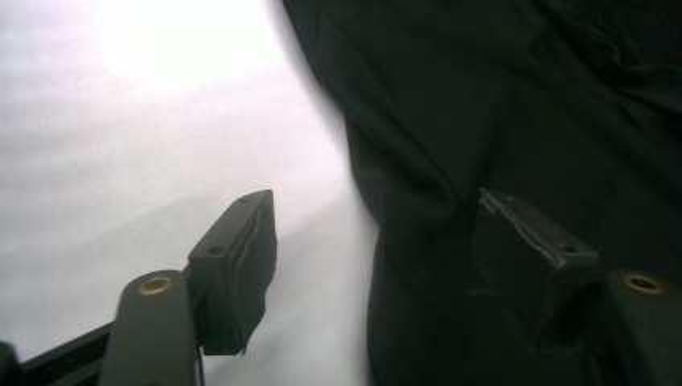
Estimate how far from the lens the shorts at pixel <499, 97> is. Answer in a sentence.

As far as I can tell, the shorts at pixel <499, 97> are 0.174 metres from the camera.

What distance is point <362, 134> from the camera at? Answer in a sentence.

In this image, the depth of point <362, 134> is roughly 0.149 metres.

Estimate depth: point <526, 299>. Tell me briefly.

Measured from the camera, point <526, 299> is 0.073 metres away.

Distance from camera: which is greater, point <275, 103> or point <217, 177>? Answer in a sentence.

Between point <275, 103> and point <217, 177>, the more distant from the lens is point <275, 103>.

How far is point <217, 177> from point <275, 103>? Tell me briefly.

Point <217, 177> and point <275, 103> are 0.043 metres apart.

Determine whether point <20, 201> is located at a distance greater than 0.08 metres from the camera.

yes

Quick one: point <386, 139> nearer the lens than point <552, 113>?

yes

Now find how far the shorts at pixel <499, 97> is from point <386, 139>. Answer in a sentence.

The distance from point <386, 139> to the shorts at pixel <499, 97> is 0.072 metres.

